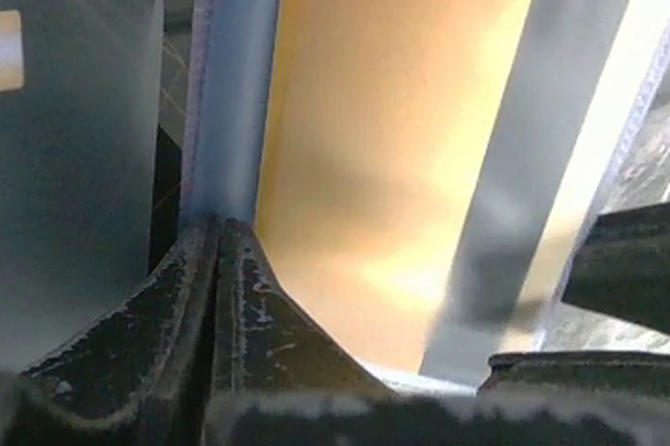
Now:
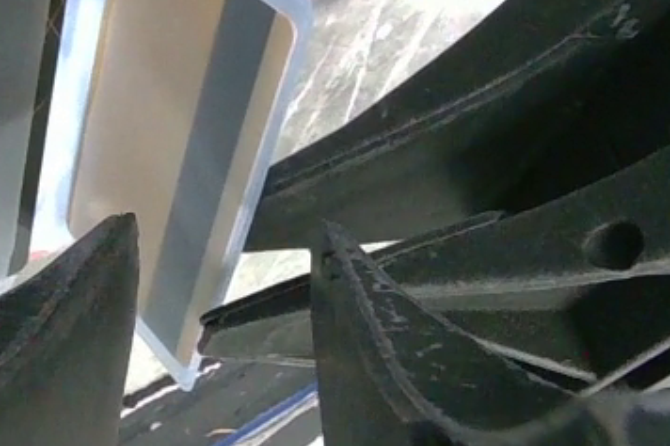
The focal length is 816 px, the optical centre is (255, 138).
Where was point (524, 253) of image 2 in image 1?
moved
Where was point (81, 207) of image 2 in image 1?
hidden
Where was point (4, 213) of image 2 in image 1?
hidden
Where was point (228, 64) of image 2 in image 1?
moved
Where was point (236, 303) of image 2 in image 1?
moved
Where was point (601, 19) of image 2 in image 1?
out of view
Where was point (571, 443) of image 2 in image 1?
on the gripper
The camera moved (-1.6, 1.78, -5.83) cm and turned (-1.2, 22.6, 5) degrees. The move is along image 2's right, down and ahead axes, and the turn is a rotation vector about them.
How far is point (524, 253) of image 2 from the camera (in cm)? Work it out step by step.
In image 1: it moved, so can't triangulate
Depth ≈ 14.5 cm
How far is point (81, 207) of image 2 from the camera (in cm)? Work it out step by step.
In image 1: hidden, so can't triangulate
Depth ≈ 20.1 cm
